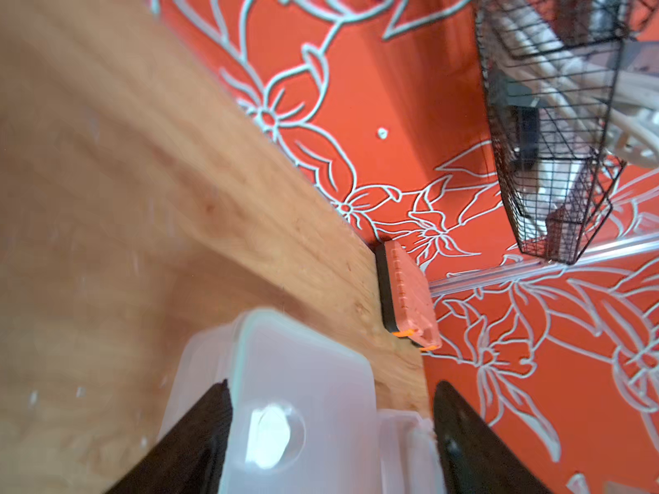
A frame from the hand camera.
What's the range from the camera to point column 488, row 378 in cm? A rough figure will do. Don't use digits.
seventy-one centimetres

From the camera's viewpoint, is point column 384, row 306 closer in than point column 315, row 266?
no

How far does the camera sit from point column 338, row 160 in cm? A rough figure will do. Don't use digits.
forty-seven centimetres

